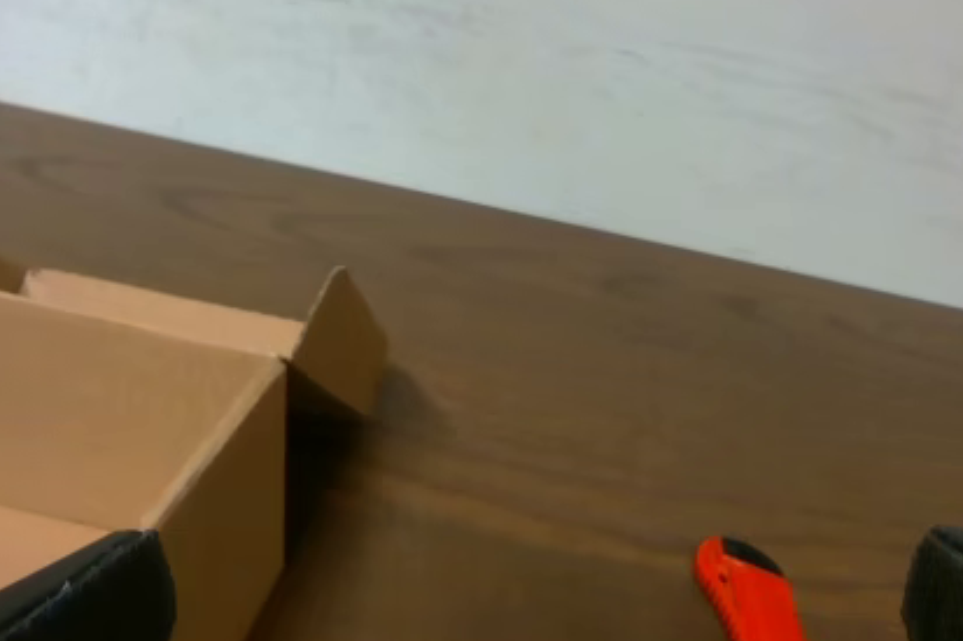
[request] After going 81 millimeters forward, am I still short of the box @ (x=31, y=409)? Answer in JSON.
[reply] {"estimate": true}
[request] Can you confirm the box lies to the right of the end effector? Answer in JSON.
[reply] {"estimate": false}
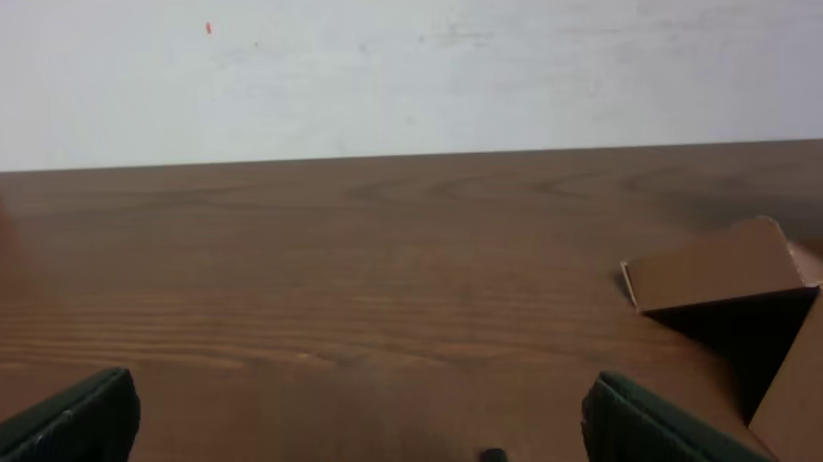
[request] After going 93 millimeters forward, am I still short of the box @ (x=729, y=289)? Answer in JSON.
[reply] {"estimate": true}
[request] Can you confirm the box lies to the right of the end effector? Answer in JSON.
[reply] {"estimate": true}
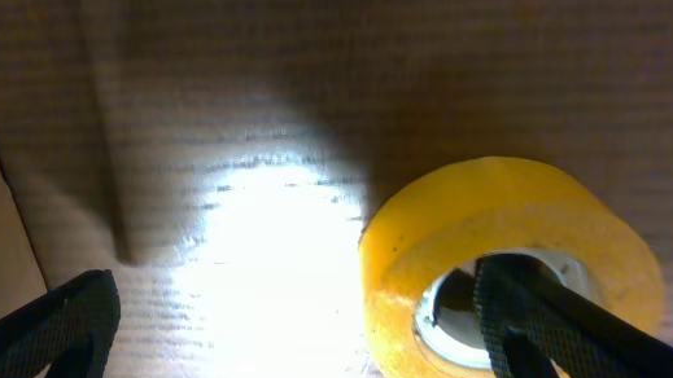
[request] Can you confirm the yellow tape roll lies to the right of the end effector? Answer in JSON.
[reply] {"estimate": true}
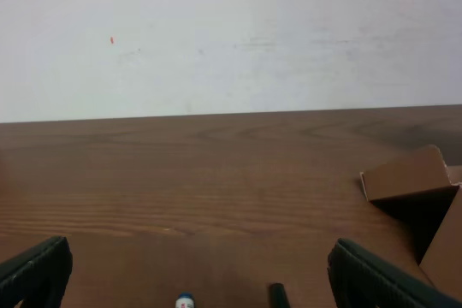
[request] Can you confirm the box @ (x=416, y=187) lies to the right of the end effector? Answer in JSON.
[reply] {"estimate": true}
